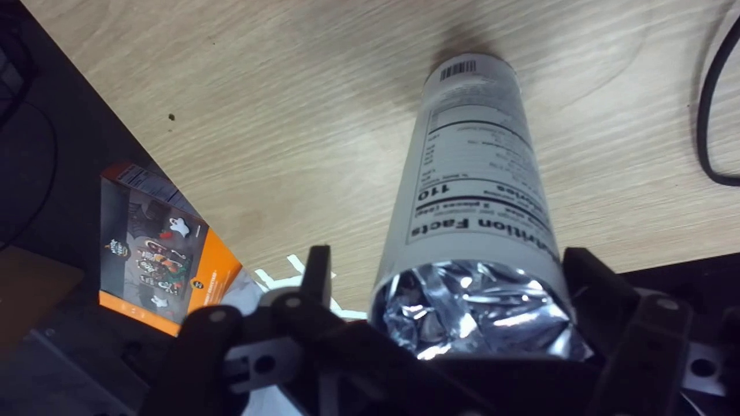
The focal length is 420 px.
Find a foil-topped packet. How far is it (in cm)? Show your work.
Position in the image: (461, 307)
Edge pixels: (372, 309), (565, 310)
Size in pixels = √((565 − 372)² + (310 − 309)²) = 193 px
Physical size ≈ 6.0 cm
Distance from the camera = focal length × physical size ÷ size in pixels = 420 × 6.0 ÷ 193 = 13.1 cm
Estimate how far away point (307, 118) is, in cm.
31.8
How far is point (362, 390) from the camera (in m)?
0.09
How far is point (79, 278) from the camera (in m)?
1.53
